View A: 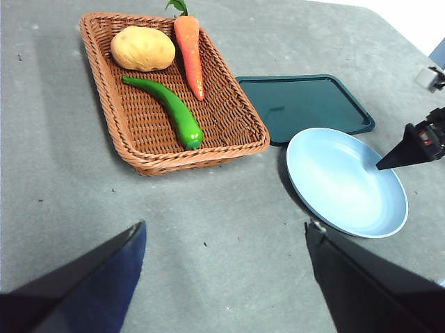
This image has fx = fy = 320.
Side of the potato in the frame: left.
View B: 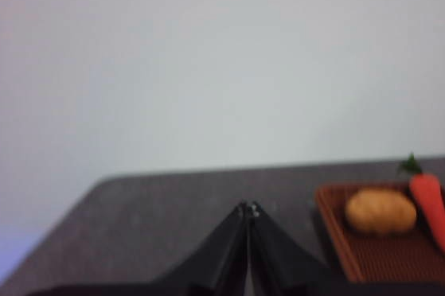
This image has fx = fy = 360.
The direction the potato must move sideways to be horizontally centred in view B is left.
